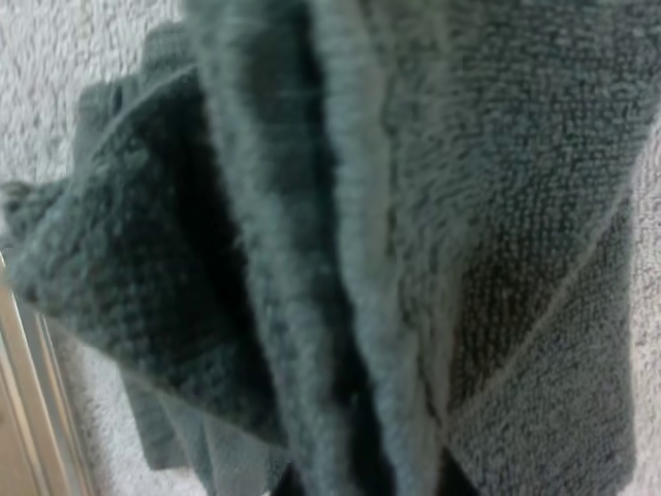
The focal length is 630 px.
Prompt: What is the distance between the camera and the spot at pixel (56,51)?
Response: 15.8 cm.

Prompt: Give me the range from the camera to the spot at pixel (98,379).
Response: 18.2 cm.

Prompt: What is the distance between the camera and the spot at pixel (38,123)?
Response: 16.5 cm.

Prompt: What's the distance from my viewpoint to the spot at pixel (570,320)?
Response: 15.9 cm.

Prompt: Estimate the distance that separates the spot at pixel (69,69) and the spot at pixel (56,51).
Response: 0.6 cm.

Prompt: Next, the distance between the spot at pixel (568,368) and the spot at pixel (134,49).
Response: 13.3 cm.

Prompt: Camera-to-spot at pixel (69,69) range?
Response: 15.8 cm.

